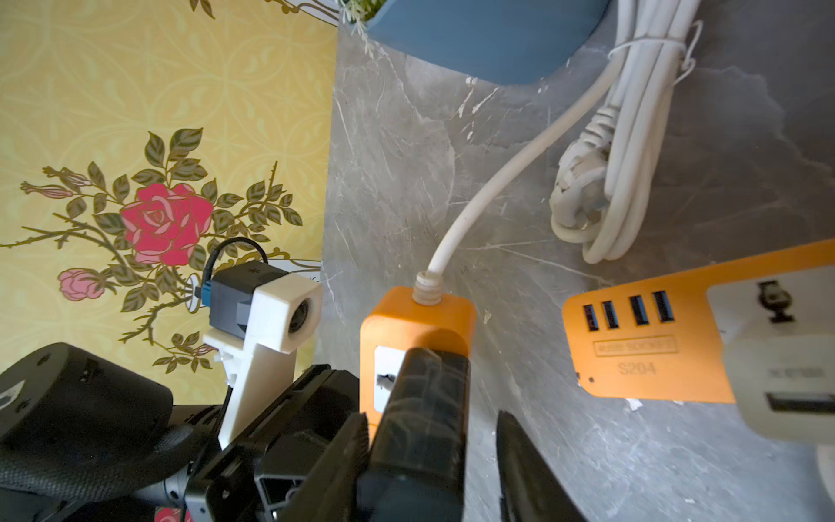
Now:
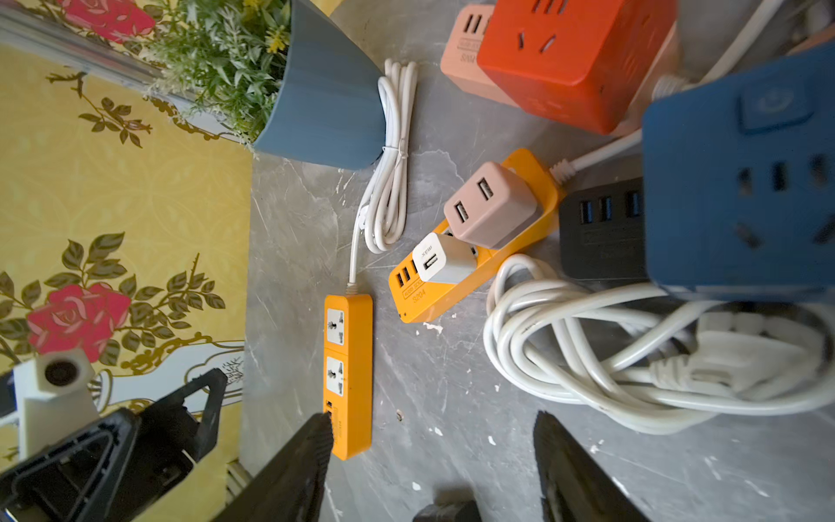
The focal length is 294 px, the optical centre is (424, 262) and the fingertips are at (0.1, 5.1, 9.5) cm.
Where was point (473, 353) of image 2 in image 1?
[712, 483]
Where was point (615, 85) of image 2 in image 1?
out of view
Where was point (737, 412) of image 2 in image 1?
out of view
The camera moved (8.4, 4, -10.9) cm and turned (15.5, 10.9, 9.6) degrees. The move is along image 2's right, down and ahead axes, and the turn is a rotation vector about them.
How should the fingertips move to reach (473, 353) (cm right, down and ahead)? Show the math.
In image 1: (712, 483)
Lens distortion: small
Without the rotation = (712, 483) rotated by (-15.5, -10.9, -9.6) degrees = (707, 524)
Shift in x = 707 - 473 = 234 px
Pixels from centre = 707 - 424 = 283 px
Depth = (focal length * move right - pixels from centre * move ahead) / shift = (294 * 8.4 - 283 * (-10.9)) / 234 = (2469.6 - (-3084.7)) / 234 = 5554.3 / 234 = 23.7 cm
Right of the camera ≈ 4.0 cm
Down from the camera ≈ 6.9 cm
From the fingertips = (right, down, depth) - fingertips = (4.0, 6.9, 23.7) - (0.1, 5.1, 9.5) = (3.9, 1.8, 14.2) cm
Is that point where the fingertips would close? no
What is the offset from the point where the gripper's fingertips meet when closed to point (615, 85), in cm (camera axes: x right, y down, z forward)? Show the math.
In image 1: out of view, so can't triangulate
Estimated depth ≈ 13.5 cm
Right of the camera ≈ 8.8 cm
Down from the camera ≈ -7.6 cm
From the fingertips = (right, down, depth) - fingertips = (8.8, -7.6, 13.5) - (0.1, 5.1, 9.5) = (8.7, -12.7, 4.0) cm
Is that point where the fingertips would close? no
